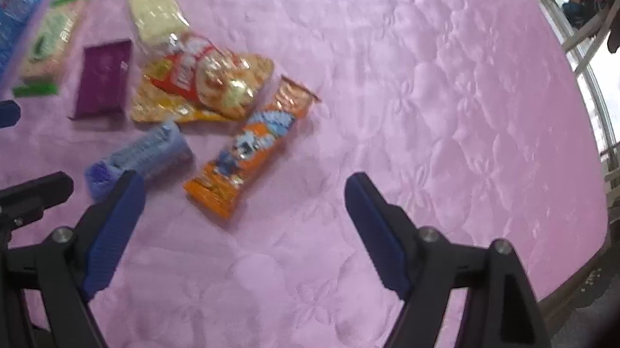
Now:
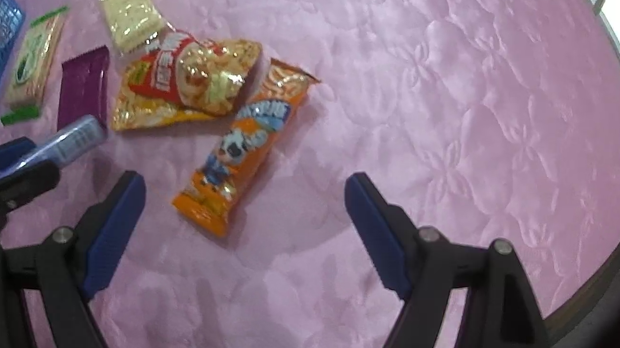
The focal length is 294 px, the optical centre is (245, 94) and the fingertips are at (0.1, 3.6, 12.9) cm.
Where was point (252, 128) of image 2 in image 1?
[262, 132]
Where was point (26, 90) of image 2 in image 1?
[44, 67]
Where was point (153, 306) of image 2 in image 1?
[154, 279]
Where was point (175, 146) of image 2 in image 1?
[189, 139]
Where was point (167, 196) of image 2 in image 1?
[179, 181]
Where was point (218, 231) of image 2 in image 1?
[222, 215]
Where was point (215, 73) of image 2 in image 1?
[232, 81]
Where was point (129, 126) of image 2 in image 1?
[149, 119]
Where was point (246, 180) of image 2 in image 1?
[251, 175]
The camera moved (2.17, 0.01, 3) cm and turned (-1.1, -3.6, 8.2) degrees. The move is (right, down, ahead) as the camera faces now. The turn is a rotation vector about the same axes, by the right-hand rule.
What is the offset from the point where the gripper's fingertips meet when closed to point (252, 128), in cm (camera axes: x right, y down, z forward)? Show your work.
In image 1: (262, 132)
Lens distortion: small
With the camera's turn undone = (262, 132) rotated by (1.1, 3.6, -8.2) degrees = (285, 122)
Disparity in x = 285 − 252 = 33 px
Pixels from centre = 285 − 245 = 40 px
Depth = (focal length × move right − pixels from centre × move ahead) / disparity = (294 × 2.17 − 40 × 3) / 33 = (637.98 − 120) / 33 = 517.98 / 33 = 15.7 cm
Right of the camera = (x − centre x) × depth / focal length = (252 − 245) × 15.7 / 294 = 0.4 cm
Down from the camera = (y − centre y) × depth / focal length = (128 − 94) × 15.7 / 294 = 1.8 cm
From the fingertips = (right, down, depth) − fingertips = (0.4, 1.8, 15.7) − (0.1, 3.6, 12.9) = (0.3, -1.8, 2.8) cm
Between the fingers? no
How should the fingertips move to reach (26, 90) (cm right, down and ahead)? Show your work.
In image 1: (44, 67)
Lens distortion: too large to triangulate
Depth ≈ 21.6 cm
Right of the camera ≈ -20.3 cm
Down from the camera ≈ -0.3 cm
From the fingertips = (right, down, depth) − fingertips = (-20.3, -0.3, 21.6) − (0.1, 3.6, 12.9) = (-20.4, -3.9, 8.7) cm
Between the fingers? no
